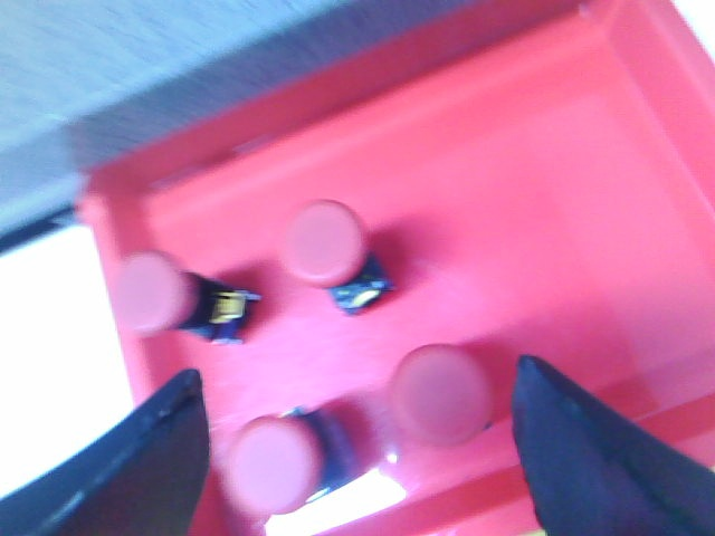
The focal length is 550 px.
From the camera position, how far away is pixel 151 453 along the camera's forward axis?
85mm

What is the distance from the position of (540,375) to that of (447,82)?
24.7cm

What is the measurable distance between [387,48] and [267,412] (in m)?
0.198

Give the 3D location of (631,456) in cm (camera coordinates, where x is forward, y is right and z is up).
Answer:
(7.6, 3.8, -2.7)

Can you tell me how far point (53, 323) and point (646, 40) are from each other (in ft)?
1.180

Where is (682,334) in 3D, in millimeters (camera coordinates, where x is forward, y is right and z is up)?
(260, 154, -37)

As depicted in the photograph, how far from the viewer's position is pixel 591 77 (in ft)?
0.984

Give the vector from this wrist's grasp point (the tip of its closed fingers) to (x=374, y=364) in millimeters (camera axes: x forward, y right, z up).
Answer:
(167, 8, -25)

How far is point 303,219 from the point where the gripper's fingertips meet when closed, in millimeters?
122

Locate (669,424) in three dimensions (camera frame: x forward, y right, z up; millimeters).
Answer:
(242, 138, -74)

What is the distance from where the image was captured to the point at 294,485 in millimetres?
204

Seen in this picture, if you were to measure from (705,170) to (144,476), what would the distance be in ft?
0.938

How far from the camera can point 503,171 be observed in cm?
29.7

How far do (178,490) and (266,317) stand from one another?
206 millimetres

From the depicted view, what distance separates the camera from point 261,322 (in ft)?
0.986

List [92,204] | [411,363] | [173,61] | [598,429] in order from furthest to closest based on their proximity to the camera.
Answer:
[92,204]
[173,61]
[411,363]
[598,429]

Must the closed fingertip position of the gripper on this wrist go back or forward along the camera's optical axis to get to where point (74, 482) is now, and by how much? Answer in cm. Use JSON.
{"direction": "back", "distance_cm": 4.3}

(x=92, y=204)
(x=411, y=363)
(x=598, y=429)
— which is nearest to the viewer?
(x=598, y=429)

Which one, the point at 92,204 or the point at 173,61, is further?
the point at 92,204

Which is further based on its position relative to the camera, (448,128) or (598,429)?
(448,128)

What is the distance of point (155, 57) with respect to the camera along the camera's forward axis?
238 millimetres

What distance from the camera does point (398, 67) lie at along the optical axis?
306mm

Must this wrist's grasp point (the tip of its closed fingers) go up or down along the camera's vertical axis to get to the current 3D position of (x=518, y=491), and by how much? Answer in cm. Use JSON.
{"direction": "down", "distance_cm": 7.0}

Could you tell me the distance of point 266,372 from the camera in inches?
11.53

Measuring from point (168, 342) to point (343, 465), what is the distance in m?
0.117

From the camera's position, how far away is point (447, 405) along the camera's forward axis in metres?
0.200

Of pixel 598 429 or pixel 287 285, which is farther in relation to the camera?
pixel 287 285
